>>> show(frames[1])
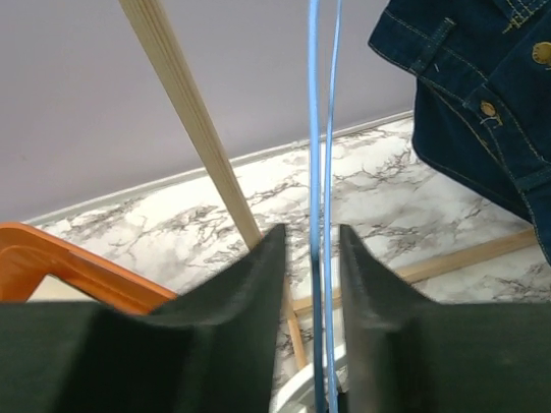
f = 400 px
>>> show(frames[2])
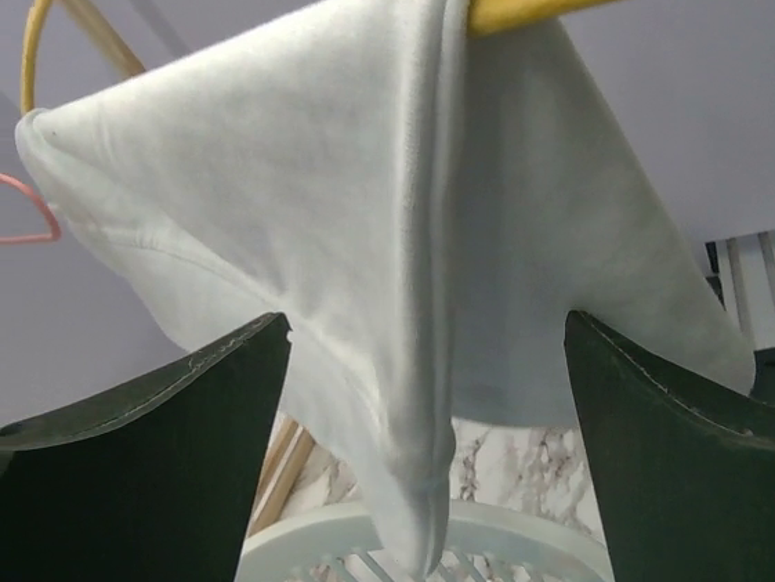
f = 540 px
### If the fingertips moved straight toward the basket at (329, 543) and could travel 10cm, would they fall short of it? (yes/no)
yes

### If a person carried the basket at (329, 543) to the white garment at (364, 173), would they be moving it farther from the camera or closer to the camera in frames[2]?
closer

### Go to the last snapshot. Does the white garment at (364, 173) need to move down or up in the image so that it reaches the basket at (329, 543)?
down

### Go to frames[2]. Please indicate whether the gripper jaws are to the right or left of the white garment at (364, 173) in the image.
right

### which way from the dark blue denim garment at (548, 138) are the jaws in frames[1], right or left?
left

